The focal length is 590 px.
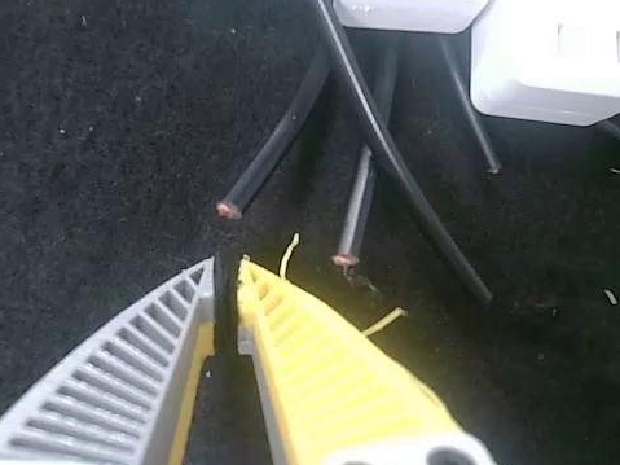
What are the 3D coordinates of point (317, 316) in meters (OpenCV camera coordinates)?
(0.001, 0.015, 0.106)

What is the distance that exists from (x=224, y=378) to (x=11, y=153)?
7.0 cm

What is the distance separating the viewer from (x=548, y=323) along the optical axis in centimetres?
13.5

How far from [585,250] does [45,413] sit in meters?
0.11

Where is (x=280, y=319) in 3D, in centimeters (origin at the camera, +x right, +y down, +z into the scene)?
(-0.5, 1.6, 10.8)

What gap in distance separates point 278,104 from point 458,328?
0.210 feet

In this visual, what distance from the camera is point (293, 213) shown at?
0.13m

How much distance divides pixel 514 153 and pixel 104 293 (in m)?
0.10

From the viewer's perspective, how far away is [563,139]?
13.5 cm

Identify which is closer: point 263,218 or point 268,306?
point 268,306

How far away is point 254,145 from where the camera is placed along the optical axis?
13.2 centimetres

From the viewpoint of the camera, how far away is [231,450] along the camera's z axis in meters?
0.13

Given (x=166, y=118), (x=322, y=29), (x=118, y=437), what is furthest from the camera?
(x=166, y=118)

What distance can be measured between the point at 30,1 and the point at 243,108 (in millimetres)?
55

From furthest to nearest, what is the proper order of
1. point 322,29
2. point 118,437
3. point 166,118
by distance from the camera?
point 166,118
point 322,29
point 118,437

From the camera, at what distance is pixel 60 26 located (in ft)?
0.43

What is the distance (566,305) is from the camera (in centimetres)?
13.5

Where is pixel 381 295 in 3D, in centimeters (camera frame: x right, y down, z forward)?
(1.6, 1.4, 13.3)

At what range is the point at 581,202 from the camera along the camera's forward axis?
0.13m

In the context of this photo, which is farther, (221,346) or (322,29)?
(221,346)

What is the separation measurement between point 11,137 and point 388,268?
90mm

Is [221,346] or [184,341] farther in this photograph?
[221,346]

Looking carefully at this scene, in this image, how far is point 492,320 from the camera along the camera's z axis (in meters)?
0.13
